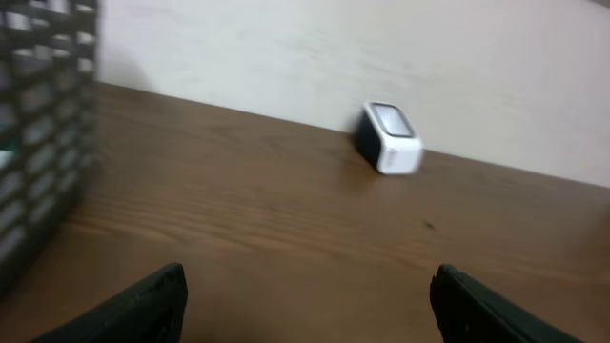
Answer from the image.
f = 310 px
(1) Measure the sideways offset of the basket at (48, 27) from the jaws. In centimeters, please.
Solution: left by 15.1 cm
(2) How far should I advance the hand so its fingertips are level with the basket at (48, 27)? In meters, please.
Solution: 0.126 m
